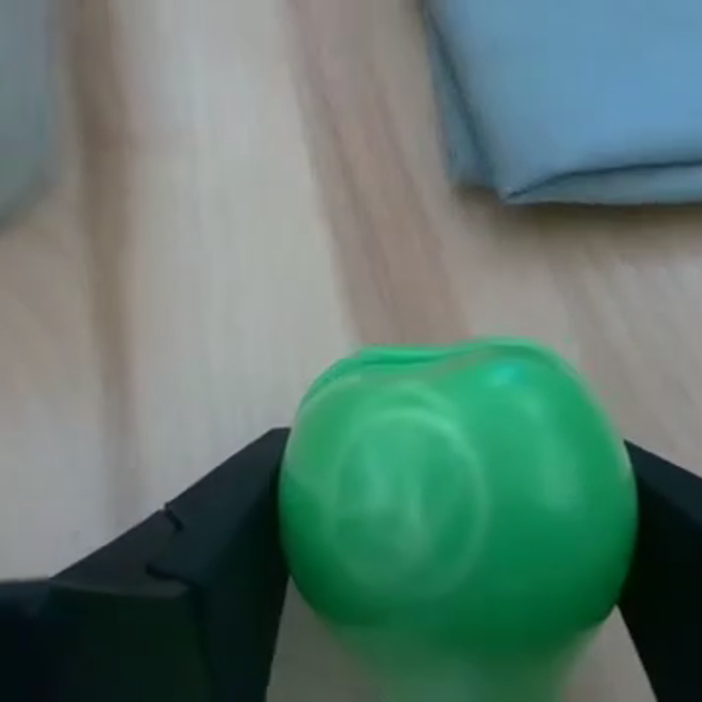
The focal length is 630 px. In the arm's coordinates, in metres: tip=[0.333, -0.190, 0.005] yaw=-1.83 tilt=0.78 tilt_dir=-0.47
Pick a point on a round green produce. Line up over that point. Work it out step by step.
Round green produce: pixel (455, 511)
Where the gripper would land: (455, 467)
Offset right in the image ≈ -0.011 m
Offset up in the image ≈ -0.014 m
Image right, in the arm's axes = (cos(yaw), sin(yaw)) = (cos(-1.83), sin(-1.83)) = (-0.256, -0.967)
Image up, in the arm's axes = (-sin(yaw), cos(yaw)) = (0.967, -0.256)
Move = offset right × image right + offset up × image up = -0.011 × (-0.256, -0.967) + (-0.014) × (0.967, -0.256) = (-0.011, 0.014) m
Target = tip + move = (0.333, -0.190) + (-0.011, 0.014) = (0.322, -0.176) m
Distance to move = √((-0.011)² + 0.014²) = 0.018 m
Lined up to begin with (within 0.02 m)? 0.018 < 0.02, so yes
